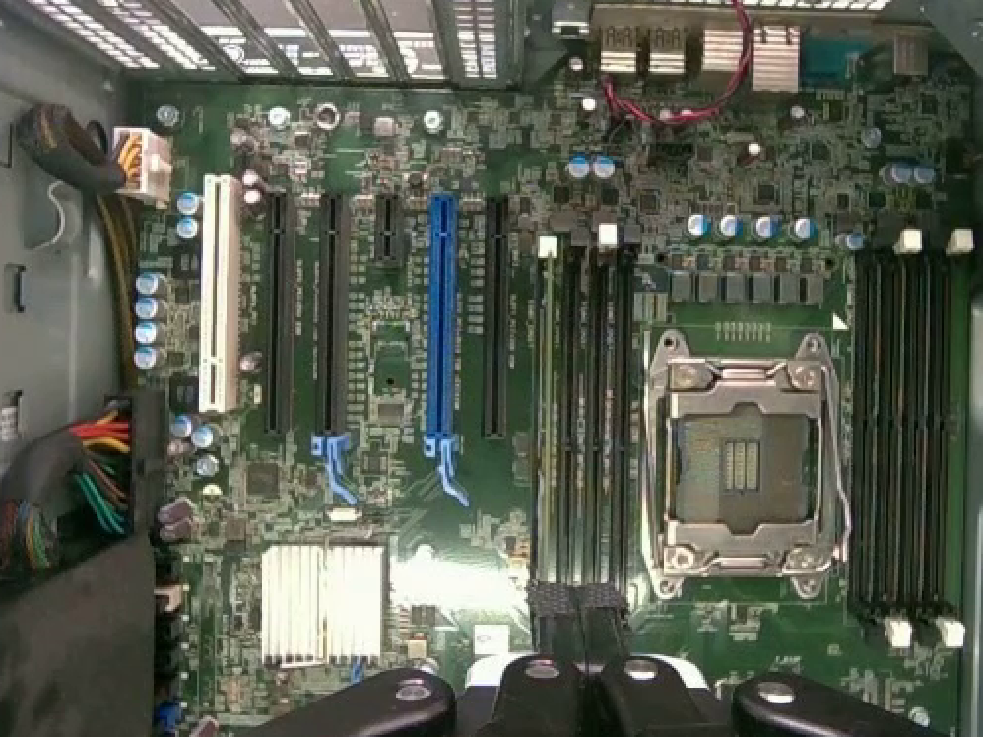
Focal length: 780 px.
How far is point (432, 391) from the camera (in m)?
0.290
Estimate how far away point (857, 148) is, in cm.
30.6
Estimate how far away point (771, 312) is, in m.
0.303
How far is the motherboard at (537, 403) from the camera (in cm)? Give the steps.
Actual span ~ 30.7 cm
Edges: (173, 405), (965, 402)
Apparent span = sqrt((965 - 173)**2 + (405 - 402)**2) = 792 px
Distance = focal length * actual span / apparent span = 780 * 30.7 / 792 = 30.2 cm
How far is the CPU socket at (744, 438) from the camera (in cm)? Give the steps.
Actual span ~ 8.4 cm
Edges: (744, 359), (744, 576)
Apparent span = 576 - 359 = 217 px
Distance = focal length * actual span / apparent span = 780 * 8.4 / 217 = 30.2 cm
